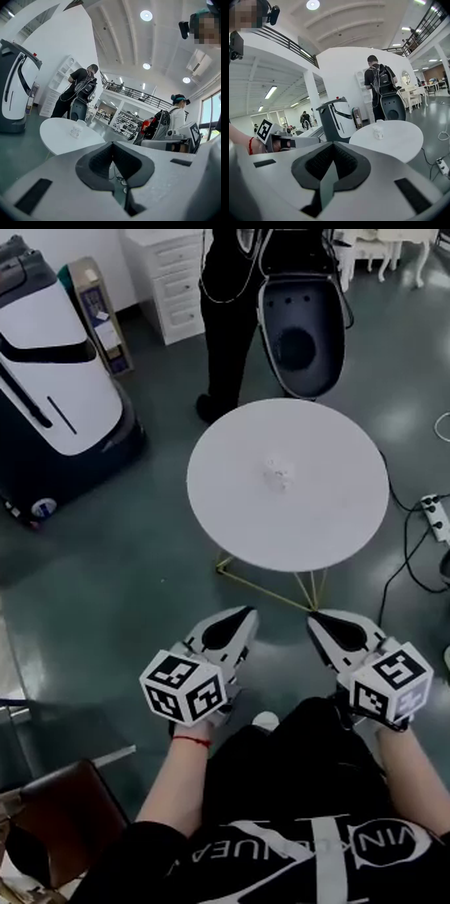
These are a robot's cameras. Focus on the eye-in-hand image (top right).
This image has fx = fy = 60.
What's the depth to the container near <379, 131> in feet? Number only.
1.2
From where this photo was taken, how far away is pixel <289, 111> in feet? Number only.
17.8
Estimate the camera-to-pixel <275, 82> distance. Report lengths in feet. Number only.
6.0
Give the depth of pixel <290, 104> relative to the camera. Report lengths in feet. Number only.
15.8
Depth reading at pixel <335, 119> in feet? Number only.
4.4
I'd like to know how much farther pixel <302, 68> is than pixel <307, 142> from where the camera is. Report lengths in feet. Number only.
4.9
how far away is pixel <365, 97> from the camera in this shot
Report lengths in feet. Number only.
7.7
